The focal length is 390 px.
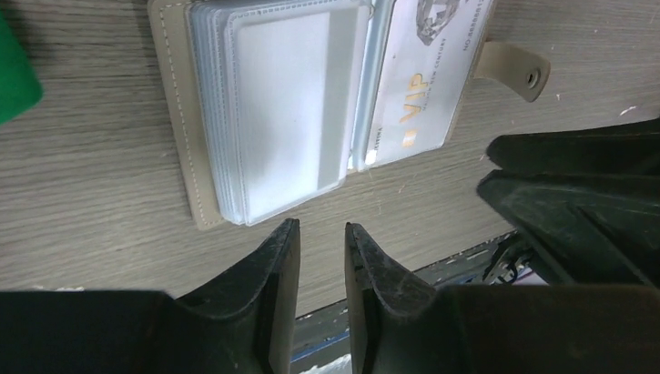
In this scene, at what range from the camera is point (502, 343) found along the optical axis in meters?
0.031

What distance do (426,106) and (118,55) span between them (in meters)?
0.141

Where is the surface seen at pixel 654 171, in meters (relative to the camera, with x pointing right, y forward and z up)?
(0.147, 0.178, 0.007)

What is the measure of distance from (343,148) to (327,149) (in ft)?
0.035

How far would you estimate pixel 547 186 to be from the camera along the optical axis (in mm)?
159

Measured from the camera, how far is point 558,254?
17.2 cm

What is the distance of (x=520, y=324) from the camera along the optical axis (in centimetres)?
3.2

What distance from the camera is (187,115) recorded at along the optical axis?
142mm

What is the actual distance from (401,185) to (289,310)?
0.168 meters

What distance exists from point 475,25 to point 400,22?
0.159 feet

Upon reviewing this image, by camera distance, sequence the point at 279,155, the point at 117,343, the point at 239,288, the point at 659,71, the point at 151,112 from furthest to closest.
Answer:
the point at 659,71
the point at 279,155
the point at 151,112
the point at 239,288
the point at 117,343

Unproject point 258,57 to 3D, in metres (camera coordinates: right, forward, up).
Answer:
(-0.024, 0.129, 0.043)

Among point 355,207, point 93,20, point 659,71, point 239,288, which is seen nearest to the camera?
point 239,288

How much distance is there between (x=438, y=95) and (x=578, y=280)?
10.7 cm

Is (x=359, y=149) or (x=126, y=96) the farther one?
(x=359, y=149)

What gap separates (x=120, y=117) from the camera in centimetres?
13.3

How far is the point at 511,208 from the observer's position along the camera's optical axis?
17.2 centimetres

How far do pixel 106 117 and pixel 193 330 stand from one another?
11.5cm

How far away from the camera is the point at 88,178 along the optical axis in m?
0.141

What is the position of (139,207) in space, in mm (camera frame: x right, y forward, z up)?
(-78, 161, -8)

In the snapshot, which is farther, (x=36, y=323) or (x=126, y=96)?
(x=126, y=96)

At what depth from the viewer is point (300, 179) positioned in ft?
0.589
